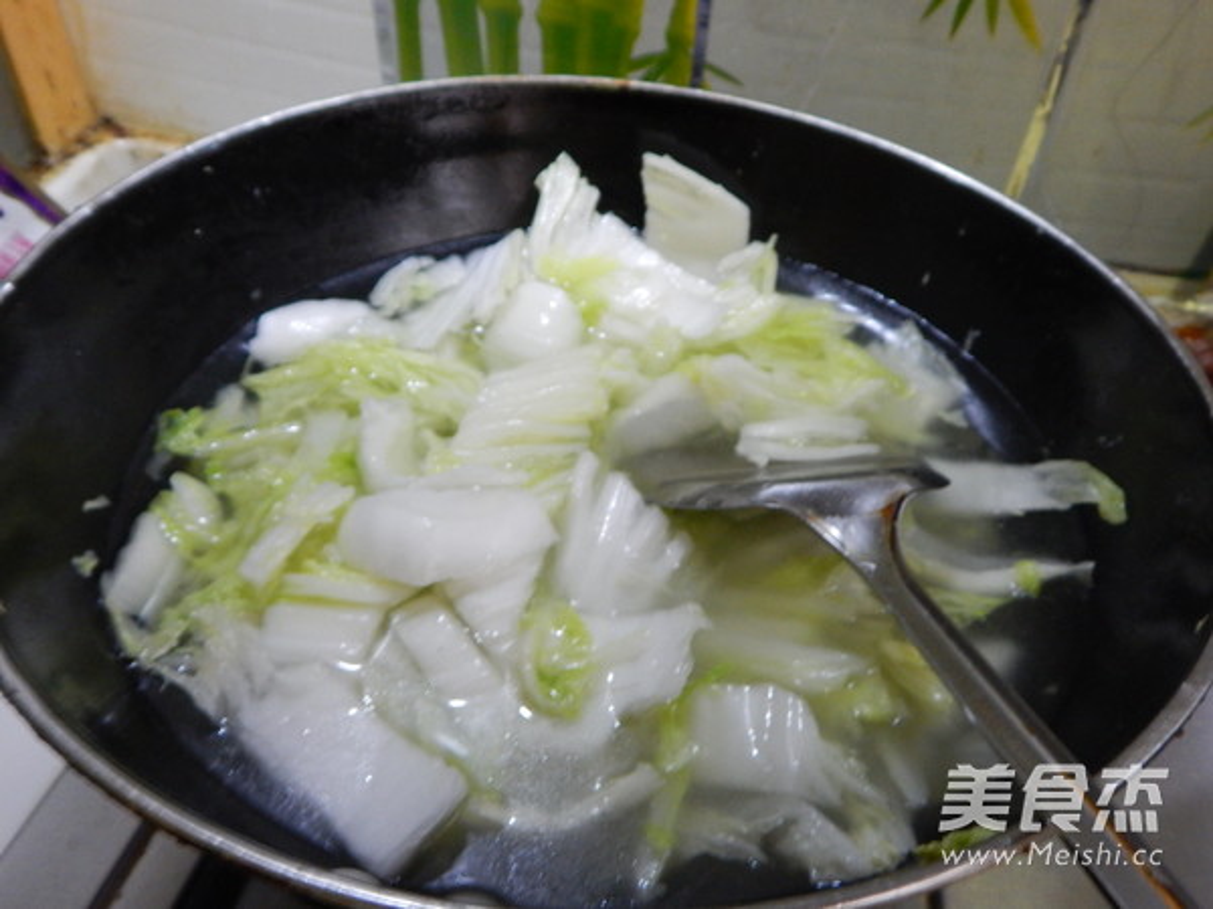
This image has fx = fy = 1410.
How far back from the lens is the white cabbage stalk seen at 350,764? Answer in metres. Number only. 0.326
